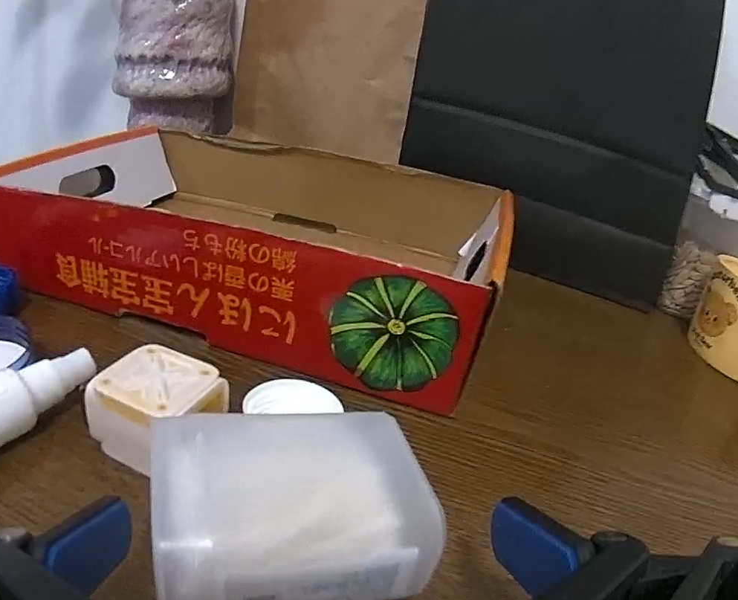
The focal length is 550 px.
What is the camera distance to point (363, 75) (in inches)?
20.03

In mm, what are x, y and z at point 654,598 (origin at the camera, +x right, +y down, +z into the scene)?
(51, 49, 76)

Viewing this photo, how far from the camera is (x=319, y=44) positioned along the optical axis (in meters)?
0.52

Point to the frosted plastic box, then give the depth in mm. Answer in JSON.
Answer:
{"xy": [293, 536], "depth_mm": 133}

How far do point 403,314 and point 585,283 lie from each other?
0.937 feet

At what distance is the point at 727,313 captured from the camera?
37.0 centimetres

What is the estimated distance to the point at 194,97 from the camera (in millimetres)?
550

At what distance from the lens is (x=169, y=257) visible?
10.42 inches

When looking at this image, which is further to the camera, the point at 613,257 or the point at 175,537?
the point at 613,257

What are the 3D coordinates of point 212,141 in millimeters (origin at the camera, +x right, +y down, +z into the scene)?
(-139, -148, 479)

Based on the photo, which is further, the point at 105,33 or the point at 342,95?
the point at 105,33

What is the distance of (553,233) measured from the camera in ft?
1.52

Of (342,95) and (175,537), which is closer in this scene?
(175,537)

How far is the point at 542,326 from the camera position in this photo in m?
0.38

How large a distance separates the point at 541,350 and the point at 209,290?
21.1 centimetres

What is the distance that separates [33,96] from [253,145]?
526 millimetres

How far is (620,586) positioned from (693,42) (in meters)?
0.46

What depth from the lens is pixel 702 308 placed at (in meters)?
0.40
